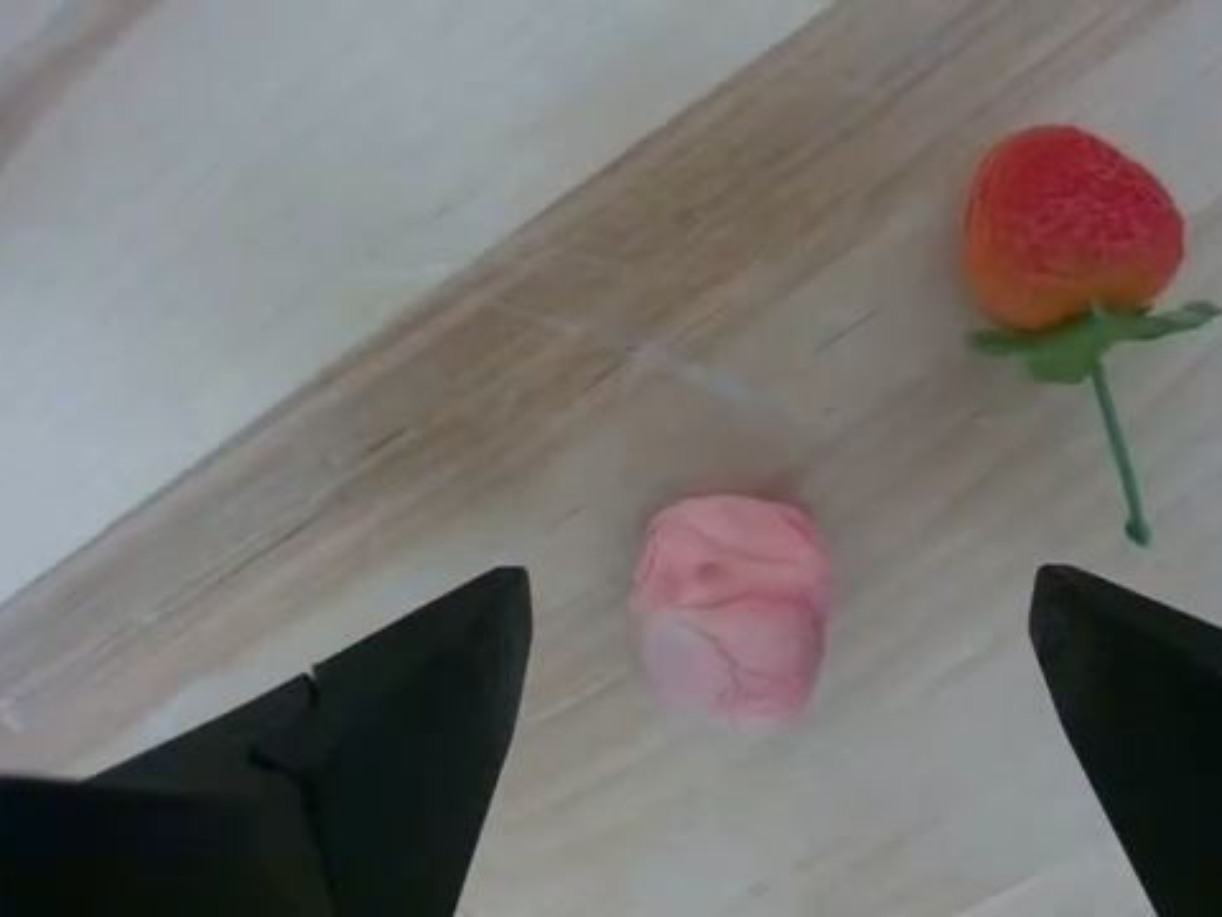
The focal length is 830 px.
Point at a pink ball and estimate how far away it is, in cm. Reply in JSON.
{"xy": [734, 576], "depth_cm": 10.3}
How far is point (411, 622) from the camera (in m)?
0.087
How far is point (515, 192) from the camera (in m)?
0.101
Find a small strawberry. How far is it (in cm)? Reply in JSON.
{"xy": [1073, 227], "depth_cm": 9.1}
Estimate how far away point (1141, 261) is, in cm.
9.2
